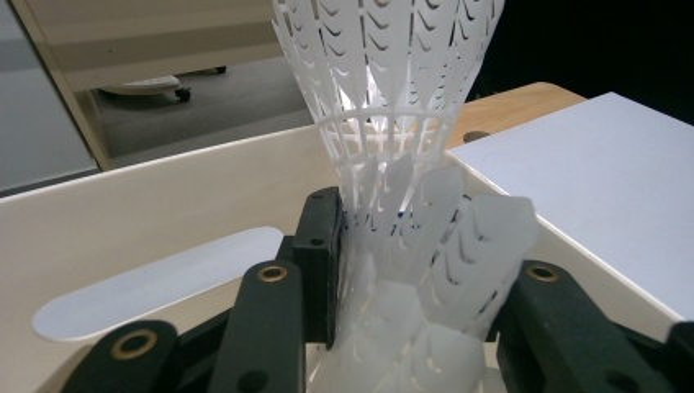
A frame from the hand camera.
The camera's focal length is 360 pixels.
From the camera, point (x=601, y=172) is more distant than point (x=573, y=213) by 2.0 in.
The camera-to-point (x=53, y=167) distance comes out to 43.1 in.
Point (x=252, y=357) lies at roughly 2.1 in from the camera.
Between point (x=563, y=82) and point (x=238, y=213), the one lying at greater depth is point (x=563, y=82).
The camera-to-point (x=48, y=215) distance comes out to 3.7 in.
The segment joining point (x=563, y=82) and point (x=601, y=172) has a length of 44.3 in.
